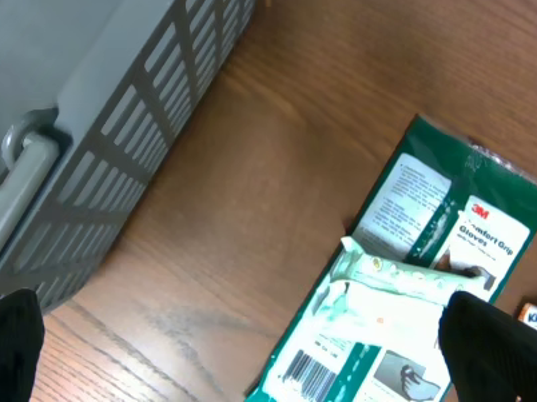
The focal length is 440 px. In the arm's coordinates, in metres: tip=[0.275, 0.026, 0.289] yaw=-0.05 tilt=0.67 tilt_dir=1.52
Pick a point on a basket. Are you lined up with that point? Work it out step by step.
Basket: pixel (22, 42)
Spot straight below the gripper: (233, 272)
Offset right in the picture ≈ -0.200 m
Offset up in the picture ≈ 0.206 m
Picture right, in the arm's axes = (cos(yaw), sin(yaw)) = (cos(-0.05), sin(-0.05)) = (0.999, -0.050)
Picture up, in the arm's axes = (-sin(yaw), cos(yaw)) = (0.050, 0.999)
Move = offset right × picture right + offset up × picture up = -0.200 × (0.999, -0.050) + 0.206 × (0.050, 0.999) = (-0.190, 0.216) m
New position = tip + move = (0.275, 0.026) + (-0.190, 0.216) = (0.085, 0.242) m
Length of the move = √((-0.190)² + 0.216²) = 0.288 m
Lined up (within 0.02 m)? 0.288 ≥ 0.02, so no
